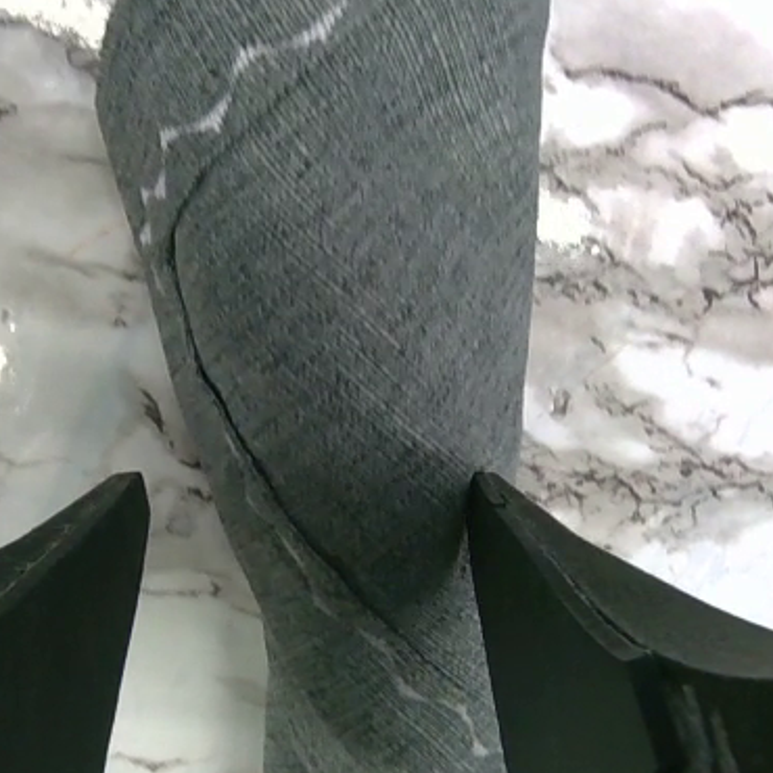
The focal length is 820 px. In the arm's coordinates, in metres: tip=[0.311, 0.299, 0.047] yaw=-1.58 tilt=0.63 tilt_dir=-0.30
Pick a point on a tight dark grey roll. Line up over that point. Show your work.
Tight dark grey roll: at (320, 101)
Going straight down, the gripper lands at: (304, 495)
Error right in the picture: about 0.001 m
Error up in the picture: about 0.067 m
Picture right, in the arm's axes = (cos(yaw), sin(yaw)) = (cos(-1.58), sin(-1.58)) = (-0.009, -1.000)
Picture up, in the arm's axes = (-sin(yaw), cos(yaw)) = (1.000, -0.009)
Move = error right * picture right + error up * picture up = 0.001 * (-0.009, -1.000) + 0.067 * (1.000, -0.009) = (0.067, -0.002) m
New position = tip + move = (0.311, 0.299) + (0.067, -0.002) = (0.378, 0.297) m
Distance to move = sqrt(0.067^2 + (-0.002)^2) = 0.067 m
Lined up to begin with (within 0.02 m)? 0.067 >= 0.02, so no
